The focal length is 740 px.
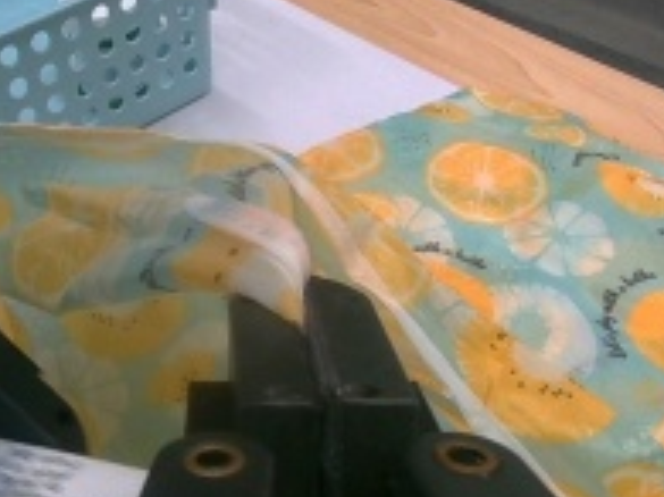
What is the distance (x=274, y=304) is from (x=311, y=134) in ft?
0.862

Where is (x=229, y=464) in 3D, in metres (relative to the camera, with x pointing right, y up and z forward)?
(-0.010, -0.021, 0.070)

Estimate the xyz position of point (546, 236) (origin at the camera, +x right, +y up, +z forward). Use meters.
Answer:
(0.086, 0.004, 0.319)

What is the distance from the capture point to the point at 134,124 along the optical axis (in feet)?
1.186

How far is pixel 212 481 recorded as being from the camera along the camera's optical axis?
0.067 metres

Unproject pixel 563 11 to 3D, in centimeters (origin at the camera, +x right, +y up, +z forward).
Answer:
(48.5, 50.4, 170.5)

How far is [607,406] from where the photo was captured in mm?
263

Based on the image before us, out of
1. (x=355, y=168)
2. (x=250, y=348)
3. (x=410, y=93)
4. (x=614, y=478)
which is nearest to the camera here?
(x=250, y=348)

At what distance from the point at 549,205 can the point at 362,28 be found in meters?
0.202

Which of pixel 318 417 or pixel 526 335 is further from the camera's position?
pixel 526 335

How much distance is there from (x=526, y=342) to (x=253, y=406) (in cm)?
21.8

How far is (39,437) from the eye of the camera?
0.126 m

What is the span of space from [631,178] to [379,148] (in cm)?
10.8

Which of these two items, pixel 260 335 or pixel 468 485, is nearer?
pixel 468 485

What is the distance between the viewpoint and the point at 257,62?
412 millimetres

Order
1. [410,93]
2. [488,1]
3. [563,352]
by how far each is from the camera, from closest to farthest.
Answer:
[563,352], [410,93], [488,1]

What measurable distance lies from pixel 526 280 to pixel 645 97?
181mm

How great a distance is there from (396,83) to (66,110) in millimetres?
173

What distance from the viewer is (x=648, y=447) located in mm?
253

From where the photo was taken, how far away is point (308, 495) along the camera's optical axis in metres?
0.081

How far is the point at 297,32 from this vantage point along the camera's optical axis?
435 millimetres

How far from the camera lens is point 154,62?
34.8 cm

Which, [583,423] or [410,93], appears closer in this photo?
[583,423]
